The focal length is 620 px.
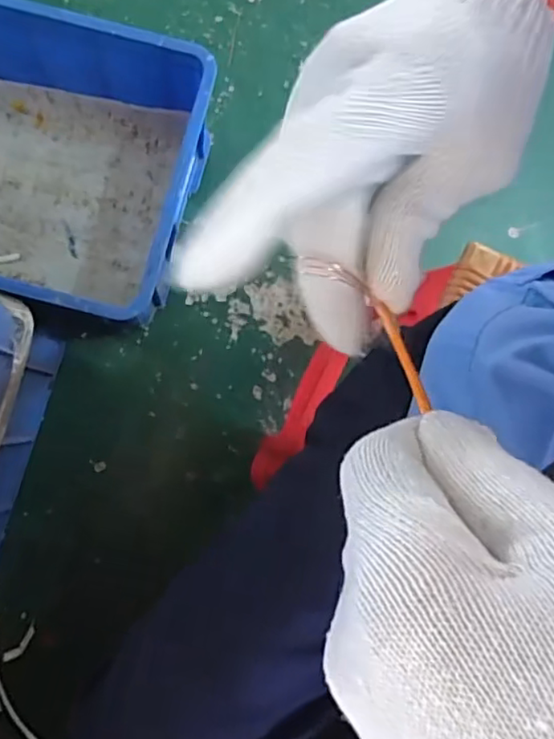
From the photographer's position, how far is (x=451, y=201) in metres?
0.219

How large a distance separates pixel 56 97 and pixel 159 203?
0.289 metres

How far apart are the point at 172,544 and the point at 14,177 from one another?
0.705 meters

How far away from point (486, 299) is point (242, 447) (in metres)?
0.651

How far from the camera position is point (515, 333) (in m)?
0.424

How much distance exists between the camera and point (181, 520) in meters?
1.037

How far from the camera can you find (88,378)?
40.97 inches

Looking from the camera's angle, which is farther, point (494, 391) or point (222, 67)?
point (222, 67)

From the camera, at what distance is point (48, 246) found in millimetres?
1055

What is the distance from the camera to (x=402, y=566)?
0.160m

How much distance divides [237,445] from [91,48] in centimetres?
68.5

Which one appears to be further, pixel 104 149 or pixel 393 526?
pixel 104 149

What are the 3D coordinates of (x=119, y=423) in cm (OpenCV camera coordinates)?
(-26.8, 8.8, 104.3)

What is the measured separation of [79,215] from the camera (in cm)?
106.9

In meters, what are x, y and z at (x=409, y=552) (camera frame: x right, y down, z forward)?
(0.031, 0.043, 0.162)

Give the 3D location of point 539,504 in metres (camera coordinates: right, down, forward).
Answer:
(0.066, 0.033, 0.173)

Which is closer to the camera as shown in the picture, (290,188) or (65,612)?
(290,188)

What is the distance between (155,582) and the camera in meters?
1.030

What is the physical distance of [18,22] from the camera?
88.5cm

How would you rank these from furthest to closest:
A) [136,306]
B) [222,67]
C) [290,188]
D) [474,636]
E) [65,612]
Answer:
1. [222,67]
2. [65,612]
3. [136,306]
4. [290,188]
5. [474,636]

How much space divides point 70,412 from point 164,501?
21.7 cm

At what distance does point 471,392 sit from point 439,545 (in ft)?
0.892

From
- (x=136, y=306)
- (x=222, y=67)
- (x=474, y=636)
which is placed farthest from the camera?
(x=222, y=67)
